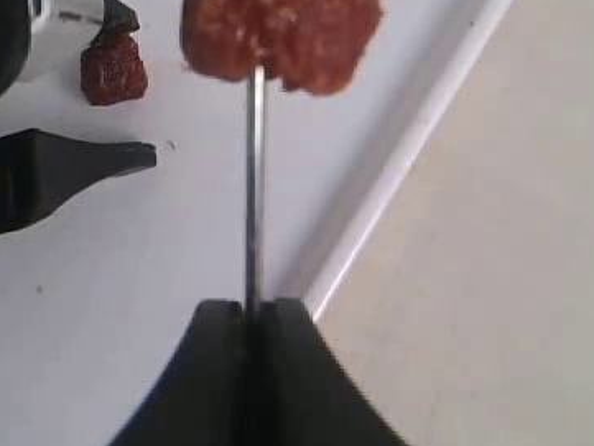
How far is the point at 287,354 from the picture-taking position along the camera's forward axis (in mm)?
99

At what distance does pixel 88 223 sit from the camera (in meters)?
0.276

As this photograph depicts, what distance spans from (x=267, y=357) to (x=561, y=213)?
157mm

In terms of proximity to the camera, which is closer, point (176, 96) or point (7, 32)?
point (7, 32)

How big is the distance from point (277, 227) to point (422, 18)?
0.273 ft

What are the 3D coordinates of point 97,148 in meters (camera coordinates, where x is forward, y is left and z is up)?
(0.246, 0.061, 0.023)

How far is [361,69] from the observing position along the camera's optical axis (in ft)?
0.868

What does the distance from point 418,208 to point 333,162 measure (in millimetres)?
31

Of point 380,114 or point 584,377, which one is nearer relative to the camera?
point 584,377

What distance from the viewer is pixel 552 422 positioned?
0.729ft

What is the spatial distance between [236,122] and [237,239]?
41 millimetres

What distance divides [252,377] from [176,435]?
0.026 metres

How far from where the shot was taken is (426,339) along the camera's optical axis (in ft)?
0.775

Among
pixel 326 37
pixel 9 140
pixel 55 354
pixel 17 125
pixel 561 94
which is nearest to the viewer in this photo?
pixel 326 37

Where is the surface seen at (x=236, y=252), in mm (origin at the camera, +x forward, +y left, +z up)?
(259, 19, -9)

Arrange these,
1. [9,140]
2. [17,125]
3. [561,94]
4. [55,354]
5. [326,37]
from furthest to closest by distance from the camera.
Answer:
[17,125], [55,354], [561,94], [9,140], [326,37]

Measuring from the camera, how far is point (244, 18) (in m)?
0.094

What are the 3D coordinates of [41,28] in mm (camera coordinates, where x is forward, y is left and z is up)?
(115, 37, 28)

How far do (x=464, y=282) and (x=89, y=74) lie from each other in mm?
140

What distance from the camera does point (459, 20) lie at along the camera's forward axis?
25.6 centimetres

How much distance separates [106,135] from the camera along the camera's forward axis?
0.930 feet

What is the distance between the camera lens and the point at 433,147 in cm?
25.1

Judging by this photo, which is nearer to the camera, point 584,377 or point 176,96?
point 584,377
